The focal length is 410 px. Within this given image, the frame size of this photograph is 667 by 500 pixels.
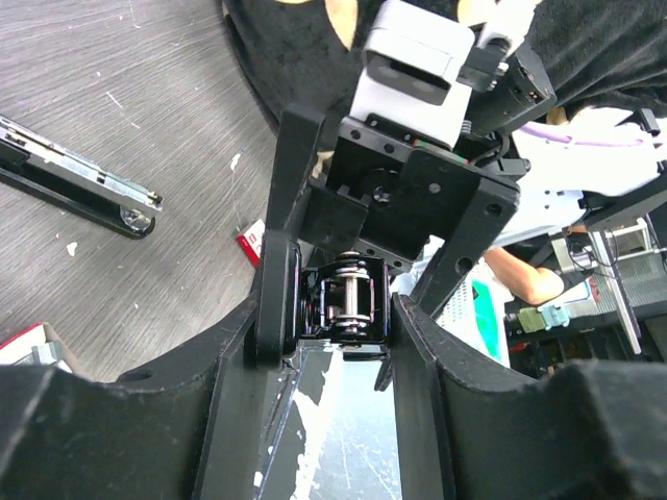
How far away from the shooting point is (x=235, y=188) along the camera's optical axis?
47.6 cm

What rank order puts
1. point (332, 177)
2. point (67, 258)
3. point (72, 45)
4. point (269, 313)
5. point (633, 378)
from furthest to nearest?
1. point (72, 45)
2. point (67, 258)
3. point (332, 177)
4. point (269, 313)
5. point (633, 378)

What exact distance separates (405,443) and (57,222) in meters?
0.294

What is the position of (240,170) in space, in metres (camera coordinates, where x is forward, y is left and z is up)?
(0.495, 0.113, 0.098)

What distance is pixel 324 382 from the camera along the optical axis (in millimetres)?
498

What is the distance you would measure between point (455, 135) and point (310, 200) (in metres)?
0.087

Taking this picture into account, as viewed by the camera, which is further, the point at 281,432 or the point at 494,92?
the point at 281,432

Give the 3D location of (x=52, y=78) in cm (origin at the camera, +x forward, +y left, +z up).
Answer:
(32.1, 22.4, 13.7)

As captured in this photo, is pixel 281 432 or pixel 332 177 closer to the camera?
pixel 332 177

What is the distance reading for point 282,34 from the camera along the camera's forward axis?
524 millimetres

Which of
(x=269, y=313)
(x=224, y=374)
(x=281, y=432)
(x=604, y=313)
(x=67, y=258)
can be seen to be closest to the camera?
(x=224, y=374)

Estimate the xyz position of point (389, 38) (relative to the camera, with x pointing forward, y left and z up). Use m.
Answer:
(0.169, -0.023, 0.089)

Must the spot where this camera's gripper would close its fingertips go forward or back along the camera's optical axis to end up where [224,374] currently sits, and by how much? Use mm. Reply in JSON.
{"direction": "back", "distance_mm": 69}

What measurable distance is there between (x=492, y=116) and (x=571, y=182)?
18.8 centimetres

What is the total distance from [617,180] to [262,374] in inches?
16.65

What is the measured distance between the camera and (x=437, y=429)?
2.85 inches

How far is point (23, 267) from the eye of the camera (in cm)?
26.2

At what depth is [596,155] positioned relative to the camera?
37.6 centimetres

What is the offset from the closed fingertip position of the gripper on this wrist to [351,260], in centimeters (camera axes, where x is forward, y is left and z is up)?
(-2.5, -0.8, 1.4)

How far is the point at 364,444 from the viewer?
0.528 metres

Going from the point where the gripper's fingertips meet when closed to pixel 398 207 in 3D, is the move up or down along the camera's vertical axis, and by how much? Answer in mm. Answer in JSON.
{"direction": "up", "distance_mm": 41}

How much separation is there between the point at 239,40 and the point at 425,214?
0.471 meters

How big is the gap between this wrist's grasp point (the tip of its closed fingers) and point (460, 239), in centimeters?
9.3

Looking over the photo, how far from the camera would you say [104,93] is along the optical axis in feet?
1.181

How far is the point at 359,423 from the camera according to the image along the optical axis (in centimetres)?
53.2

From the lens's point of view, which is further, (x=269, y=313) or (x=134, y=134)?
(x=134, y=134)

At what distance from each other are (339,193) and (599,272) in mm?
968
